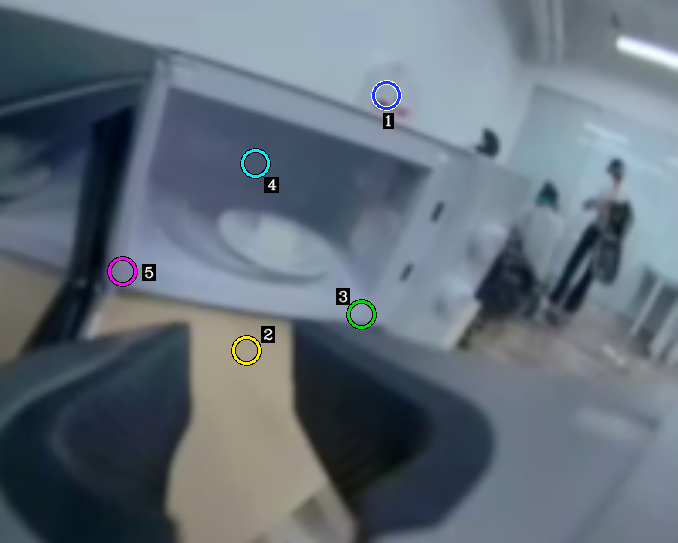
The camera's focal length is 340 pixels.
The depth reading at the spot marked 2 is 0.340 m.
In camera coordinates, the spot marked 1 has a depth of 1.891 m.
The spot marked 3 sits 0.427 m from the camera.
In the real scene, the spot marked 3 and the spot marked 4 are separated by 0.286 m, point to point.
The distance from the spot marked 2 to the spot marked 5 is 0.143 m.
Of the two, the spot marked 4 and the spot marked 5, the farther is the spot marked 4.
